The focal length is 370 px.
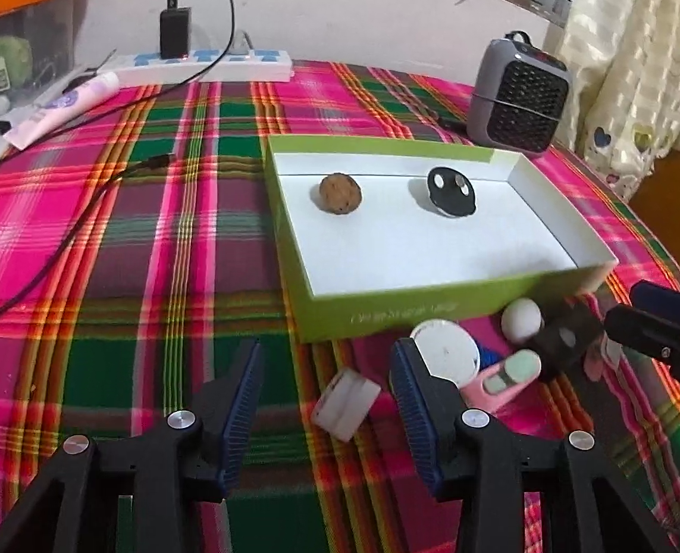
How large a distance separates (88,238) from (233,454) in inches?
7.38

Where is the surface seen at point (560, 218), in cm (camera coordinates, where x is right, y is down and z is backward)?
(19.2, -4.8, -27.4)

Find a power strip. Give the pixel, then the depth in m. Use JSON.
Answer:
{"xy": [256, 67], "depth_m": 0.388}

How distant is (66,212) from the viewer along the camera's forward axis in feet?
0.657

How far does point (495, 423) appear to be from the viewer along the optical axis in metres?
0.076

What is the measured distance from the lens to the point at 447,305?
0.183 metres

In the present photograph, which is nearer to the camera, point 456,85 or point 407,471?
point 407,471

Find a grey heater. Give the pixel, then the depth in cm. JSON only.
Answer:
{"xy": [517, 95], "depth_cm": 32.4}

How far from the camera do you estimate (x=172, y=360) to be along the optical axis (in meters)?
0.155

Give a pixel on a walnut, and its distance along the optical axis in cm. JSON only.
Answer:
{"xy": [340, 193], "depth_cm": 23.1}

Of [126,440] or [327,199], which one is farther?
[327,199]

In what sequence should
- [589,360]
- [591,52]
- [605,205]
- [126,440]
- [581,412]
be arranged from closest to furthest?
[126,440] → [581,412] → [589,360] → [605,205] → [591,52]

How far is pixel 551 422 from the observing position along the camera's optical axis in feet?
0.543

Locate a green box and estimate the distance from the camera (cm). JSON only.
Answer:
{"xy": [386, 309], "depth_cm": 17.0}

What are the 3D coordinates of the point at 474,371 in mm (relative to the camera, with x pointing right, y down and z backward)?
(57, 41, -145)

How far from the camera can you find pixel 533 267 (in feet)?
0.818

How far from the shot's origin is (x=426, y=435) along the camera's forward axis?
7.8 cm

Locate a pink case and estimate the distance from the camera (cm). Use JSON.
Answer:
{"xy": [503, 378], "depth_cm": 15.7}

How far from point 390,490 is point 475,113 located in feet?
1.209

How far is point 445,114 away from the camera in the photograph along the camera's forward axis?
1.440 feet

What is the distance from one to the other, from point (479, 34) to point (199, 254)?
68.6 cm

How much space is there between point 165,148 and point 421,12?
53.4cm

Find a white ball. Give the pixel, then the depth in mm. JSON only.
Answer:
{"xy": [522, 319], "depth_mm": 187}
